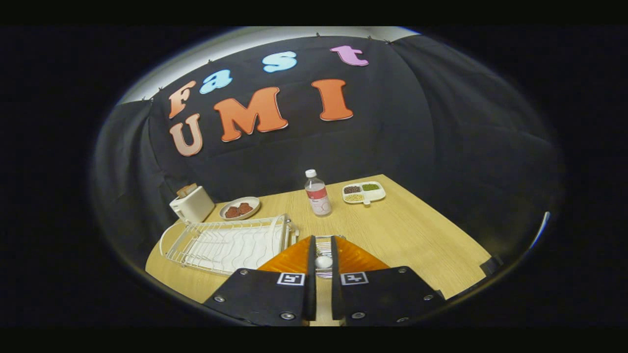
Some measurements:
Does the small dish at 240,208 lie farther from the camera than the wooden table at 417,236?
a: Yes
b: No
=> a
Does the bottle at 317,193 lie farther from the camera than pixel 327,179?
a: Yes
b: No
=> b
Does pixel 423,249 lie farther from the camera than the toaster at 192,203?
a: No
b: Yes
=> a
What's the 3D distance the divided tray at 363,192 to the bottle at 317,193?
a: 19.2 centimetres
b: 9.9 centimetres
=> a
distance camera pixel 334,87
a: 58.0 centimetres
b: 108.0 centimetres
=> a
